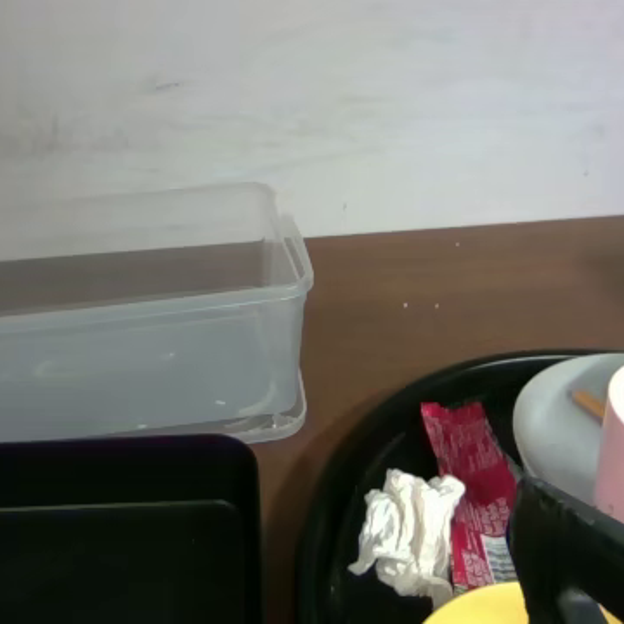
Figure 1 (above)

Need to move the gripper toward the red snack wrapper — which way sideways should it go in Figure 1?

right

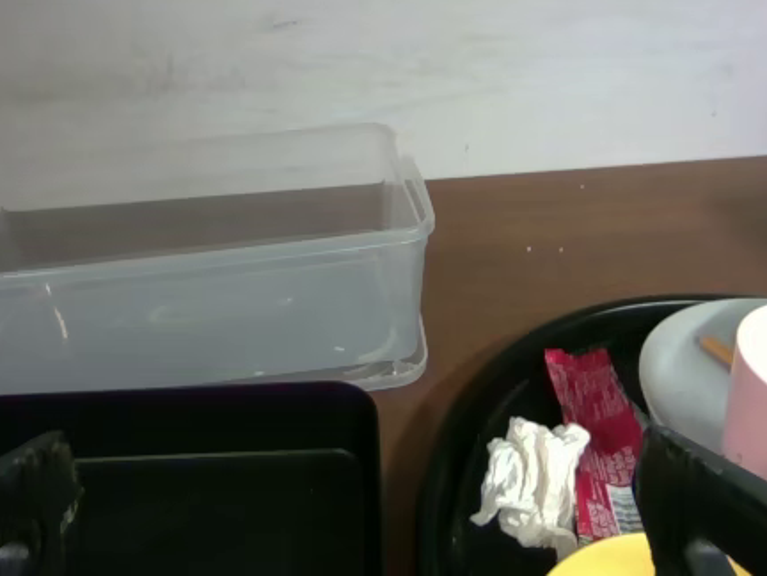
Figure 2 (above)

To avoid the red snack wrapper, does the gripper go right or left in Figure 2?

left

